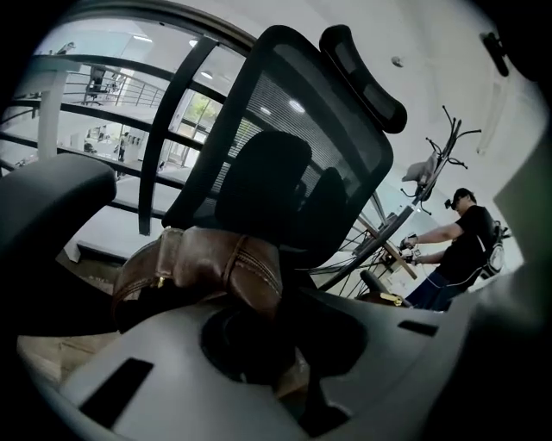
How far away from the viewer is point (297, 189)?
27.2 centimetres

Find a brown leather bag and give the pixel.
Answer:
(203, 267)

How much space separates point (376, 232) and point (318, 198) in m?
0.620

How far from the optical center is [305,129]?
0.226 metres

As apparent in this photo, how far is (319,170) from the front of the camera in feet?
0.899

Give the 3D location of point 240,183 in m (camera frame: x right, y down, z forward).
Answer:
(-0.066, -0.066, 0.221)

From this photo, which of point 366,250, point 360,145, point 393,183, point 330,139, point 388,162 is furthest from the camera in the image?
point 393,183

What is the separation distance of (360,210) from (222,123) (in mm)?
430

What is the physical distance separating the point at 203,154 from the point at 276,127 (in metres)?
0.133

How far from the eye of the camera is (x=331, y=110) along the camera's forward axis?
22.6 cm

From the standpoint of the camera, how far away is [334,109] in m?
0.227

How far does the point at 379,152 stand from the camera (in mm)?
323

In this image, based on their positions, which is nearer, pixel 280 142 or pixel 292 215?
pixel 280 142

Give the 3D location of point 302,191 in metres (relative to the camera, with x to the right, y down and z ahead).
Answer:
(0.054, -0.064, 0.278)

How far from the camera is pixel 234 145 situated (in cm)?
19.0

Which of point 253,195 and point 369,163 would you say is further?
point 369,163

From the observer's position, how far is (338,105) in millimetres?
226

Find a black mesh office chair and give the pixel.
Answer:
[293, 145]

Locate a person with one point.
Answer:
(457, 249)

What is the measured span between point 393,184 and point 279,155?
284.0 centimetres
